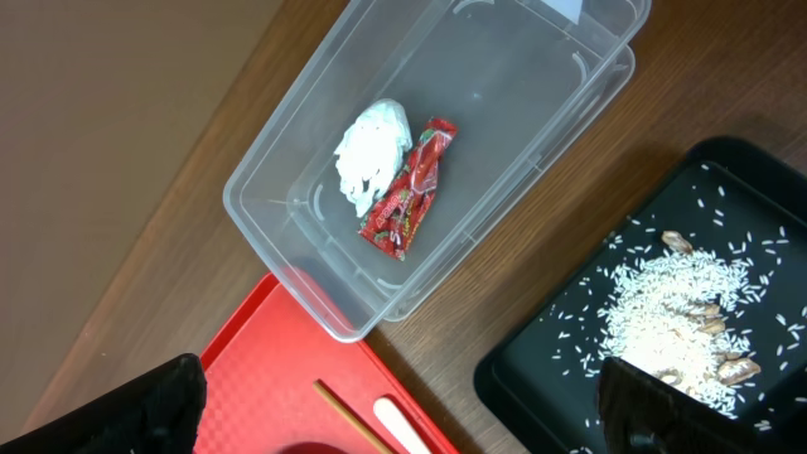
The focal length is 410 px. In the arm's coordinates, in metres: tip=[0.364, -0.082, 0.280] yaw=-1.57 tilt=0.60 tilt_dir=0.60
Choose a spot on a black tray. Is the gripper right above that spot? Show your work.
Black tray: pixel (539, 401)
Spot straight below the gripper: (518, 283)
Error right in the picture ≈ 0.018 m
Error up in the picture ≈ -0.103 m
Picture right, in the arm's axes = (cos(yaw), sin(yaw)) = (cos(-1.57), sin(-1.57)) = (0.001, -1.000)
Picture up, in the arm's axes = (-sin(yaw), cos(yaw)) = (1.000, 0.001)
Move = error right × picture right + error up × picture up = 0.018 × (0.001, -1.000) + (-0.103) × (1.000, 0.001) = (-0.103, -0.018) m
Goal = tip + move = (0.364, -0.082) + (-0.103, -0.018) = (0.261, -0.100) m
Distance to move = √((-0.103)² + (-0.018)²) = 0.105 m
Lined up (within 0.02 m)? 0.105 ≥ 0.02, so no
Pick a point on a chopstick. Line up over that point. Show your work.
Chopstick: pixel (320, 389)
Spot straight below the gripper: (518, 283)
Error right in the picture ≈ -0.201 m
Error up in the picture ≈ -0.120 m
Picture right, in the arm's axes = (cos(yaw), sin(yaw)) = (cos(-1.57), sin(-1.57)) = (0.001, -1.000)
Picture up, in the arm's axes = (-sin(yaw), cos(yaw)) = (1.000, 0.001)
Move = error right × picture right + error up × picture up = -0.201 × (0.001, -1.000) + (-0.120) × (1.000, 0.001) = (-0.120, 0.201) m
Goal = tip + move = (0.364, -0.082) + (-0.120, 0.201) = (0.244, 0.119) m
Distance to move = √((-0.120)² + 0.201²) = 0.234 m
Lined up before moving (within 0.02 m)? 0.234 ≥ 0.02, so no
